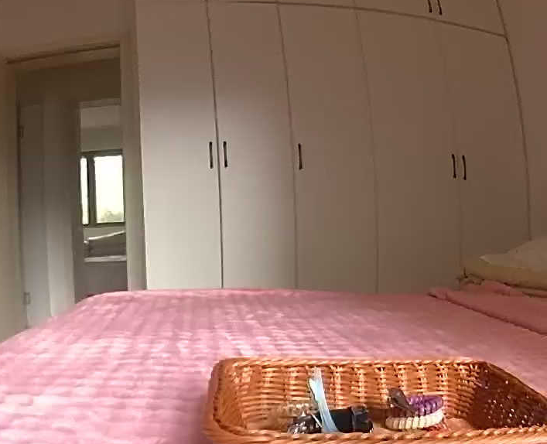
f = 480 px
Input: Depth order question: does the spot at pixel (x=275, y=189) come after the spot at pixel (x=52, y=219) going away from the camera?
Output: No.
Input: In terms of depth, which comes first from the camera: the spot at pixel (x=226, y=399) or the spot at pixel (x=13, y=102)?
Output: The spot at pixel (x=226, y=399).
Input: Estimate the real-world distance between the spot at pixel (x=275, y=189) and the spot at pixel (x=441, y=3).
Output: 1.52 m.
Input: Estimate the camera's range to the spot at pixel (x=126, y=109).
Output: 2.65 m.
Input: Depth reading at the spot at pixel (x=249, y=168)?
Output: 2.25 m.
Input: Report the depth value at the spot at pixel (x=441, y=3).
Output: 2.43 m.
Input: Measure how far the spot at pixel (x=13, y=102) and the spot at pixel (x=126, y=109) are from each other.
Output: 0.88 m.
